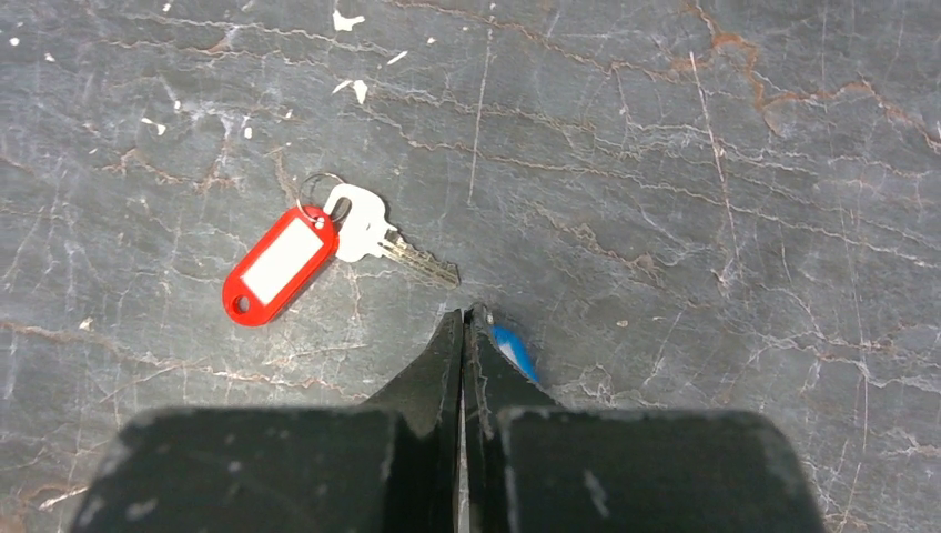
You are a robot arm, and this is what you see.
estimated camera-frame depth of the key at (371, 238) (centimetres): 16.5
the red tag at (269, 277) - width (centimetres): 2.2
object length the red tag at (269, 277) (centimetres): 4.8
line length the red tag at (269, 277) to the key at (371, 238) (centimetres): 3.7
